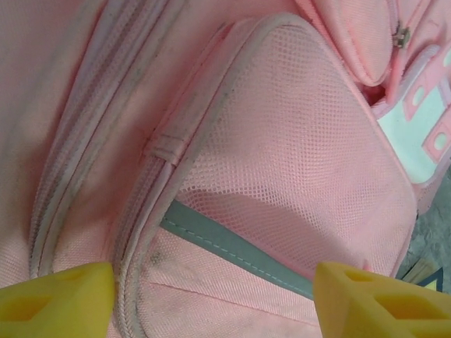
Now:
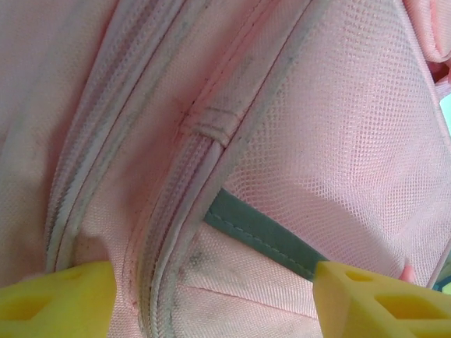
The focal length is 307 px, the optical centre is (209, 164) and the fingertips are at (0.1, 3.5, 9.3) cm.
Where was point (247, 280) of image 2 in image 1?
[202, 277]
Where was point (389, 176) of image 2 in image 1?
[338, 185]
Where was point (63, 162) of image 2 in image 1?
[43, 182]
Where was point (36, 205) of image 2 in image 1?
[20, 218]
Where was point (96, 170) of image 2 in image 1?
[71, 188]
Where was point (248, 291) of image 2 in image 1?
[204, 287]
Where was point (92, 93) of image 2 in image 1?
[65, 126]
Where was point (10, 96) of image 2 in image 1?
out of view
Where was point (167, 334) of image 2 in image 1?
[133, 324]
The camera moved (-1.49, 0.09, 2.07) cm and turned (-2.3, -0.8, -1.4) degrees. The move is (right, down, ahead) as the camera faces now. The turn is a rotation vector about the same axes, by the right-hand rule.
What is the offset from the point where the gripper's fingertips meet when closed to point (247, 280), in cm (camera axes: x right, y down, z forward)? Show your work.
Match in image 1: (202, 277)
Lens distortion: small
Corrected for the turn = (202, 277) rotated by (2.3, 0.8, 1.4) degrees = (204, 263)
Shift in x = 204 - 247 = -43 px
Pixels from centre = 204 - 209 = -5 px
Depth = (focal length * move right - pixels from centre * move ahead) / shift = (307 * (-1.49) - (-5) * 2.07) / (-43) = (-457.43 - (-10.35)) / (-43) = -447.08 / (-43) = 10.4 cm
Right of the camera = (x - centre x) * depth / focal length = (247 - 209) * 10.4 / 307 = 1.3 cm
Down from the camera = (y - centre y) * depth / focal length = (280 - 164) * 10.4 / 307 = 3.9 cm
From the fingertips = (right, down, depth) - fingertips = (1.3, 3.9, 10.4) - (0.1, 3.5, 9.3) = (1.2, 0.4, 1.1) cm
Is that point where the fingertips would close? maybe
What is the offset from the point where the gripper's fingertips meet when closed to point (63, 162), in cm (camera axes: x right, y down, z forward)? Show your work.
Match in image 1: (43, 182)
Lens distortion: small
Corrected for the turn = (43, 182) rotated by (2.3, 0.8, 1.4) degrees = (48, 166)
Shift in x = 48 - 63 = -15 px
Pixels from centre = 48 - 209 = -161 px
Depth = (focal length * move right - pixels from centre * move ahead) / shift = (307 * (-1.49) - (-161) * 2.07) / (-15) = (-457.43 - (-333.27)) / (-15) = -124.16 / (-15) = 8.3 cm
Right of the camera = (x - centre x) * depth / focal length = (63 - 209) * 8.3 / 307 = -3.9 cm
Down from the camera = (y - centre y) * depth / focal length = (162 - 164) * 8.3 / 307 = -0.1 cm
From the fingertips = (right, down, depth) - fingertips = (-3.9, -0.1, 8.3) - (0.1, 3.5, 9.3) = (-4.0, -3.6, -1.0) cm
Is that point where the fingertips would close? no
